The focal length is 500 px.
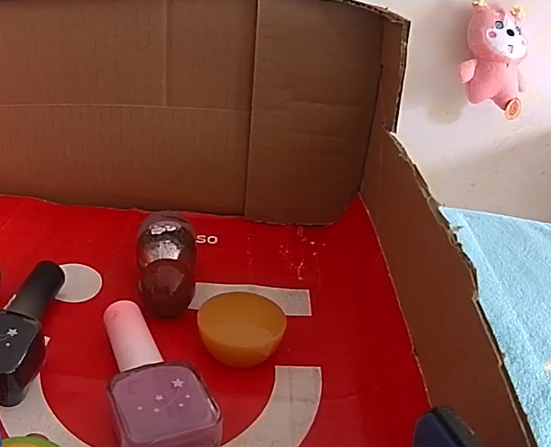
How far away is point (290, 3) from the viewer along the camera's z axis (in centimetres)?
24.5

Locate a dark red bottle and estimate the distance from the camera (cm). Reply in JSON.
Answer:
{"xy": [167, 265], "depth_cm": 22.3}

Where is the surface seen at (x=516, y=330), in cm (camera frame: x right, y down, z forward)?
(13.6, 5.6, 25.2)

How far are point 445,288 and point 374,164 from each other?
12.2cm

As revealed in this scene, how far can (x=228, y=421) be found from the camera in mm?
176

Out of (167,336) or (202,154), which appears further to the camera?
(202,154)

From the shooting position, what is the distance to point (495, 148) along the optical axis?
1.157 m

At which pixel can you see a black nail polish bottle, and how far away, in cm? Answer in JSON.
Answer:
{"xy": [3, 339], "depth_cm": 16.6}

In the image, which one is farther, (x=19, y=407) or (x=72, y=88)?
(x=72, y=88)

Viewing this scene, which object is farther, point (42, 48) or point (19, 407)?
point (42, 48)

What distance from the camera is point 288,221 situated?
0.305m

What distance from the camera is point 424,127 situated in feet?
3.777

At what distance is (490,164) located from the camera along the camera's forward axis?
118.0 centimetres

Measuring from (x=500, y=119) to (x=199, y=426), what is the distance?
1.175 m

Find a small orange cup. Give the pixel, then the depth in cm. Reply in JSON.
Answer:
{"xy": [240, 327], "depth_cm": 20.2}

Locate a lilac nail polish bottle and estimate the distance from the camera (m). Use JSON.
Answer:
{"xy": [159, 396], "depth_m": 0.157}

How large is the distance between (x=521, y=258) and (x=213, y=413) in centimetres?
26.5

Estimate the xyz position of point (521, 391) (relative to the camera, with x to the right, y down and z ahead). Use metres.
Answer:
(0.120, 0.076, 0.210)

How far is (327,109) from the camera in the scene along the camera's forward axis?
274 millimetres

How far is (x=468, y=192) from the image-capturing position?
1.221m

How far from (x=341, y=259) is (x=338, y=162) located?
5.7 cm
